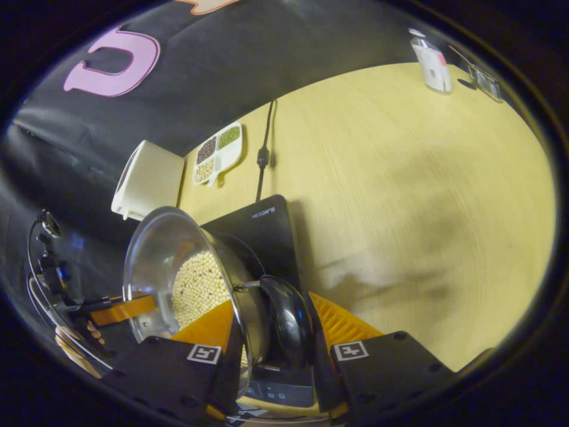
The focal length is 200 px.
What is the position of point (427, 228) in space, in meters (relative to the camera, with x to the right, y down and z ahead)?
(0.168, 0.018, 0.178)

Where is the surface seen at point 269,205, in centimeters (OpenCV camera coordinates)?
(-1.7, -1.1, 23.0)

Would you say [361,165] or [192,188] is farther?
[192,188]

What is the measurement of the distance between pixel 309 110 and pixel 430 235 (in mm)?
331

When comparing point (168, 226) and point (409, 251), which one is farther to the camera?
point (168, 226)

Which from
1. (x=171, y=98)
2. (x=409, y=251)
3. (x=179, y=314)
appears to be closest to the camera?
(x=409, y=251)

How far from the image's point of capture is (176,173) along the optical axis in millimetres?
465

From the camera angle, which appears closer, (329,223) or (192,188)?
(329,223)

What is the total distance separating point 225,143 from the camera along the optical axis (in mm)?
399

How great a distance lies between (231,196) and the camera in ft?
1.158

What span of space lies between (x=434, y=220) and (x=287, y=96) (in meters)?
0.426

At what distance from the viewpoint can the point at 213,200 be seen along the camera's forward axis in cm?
37.6

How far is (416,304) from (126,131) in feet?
2.493

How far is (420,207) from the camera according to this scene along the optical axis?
0.618 feet

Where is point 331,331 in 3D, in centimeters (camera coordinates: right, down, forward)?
(2.8, 7.4, 8.5)

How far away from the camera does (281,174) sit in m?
0.311

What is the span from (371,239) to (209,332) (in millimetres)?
198

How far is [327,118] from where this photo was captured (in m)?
0.303

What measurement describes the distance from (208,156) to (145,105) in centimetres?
25.7

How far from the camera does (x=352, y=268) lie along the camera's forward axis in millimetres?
210

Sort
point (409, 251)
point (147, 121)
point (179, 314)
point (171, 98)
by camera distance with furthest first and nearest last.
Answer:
point (147, 121)
point (171, 98)
point (179, 314)
point (409, 251)

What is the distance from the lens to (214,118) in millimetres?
428

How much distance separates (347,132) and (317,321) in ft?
0.968
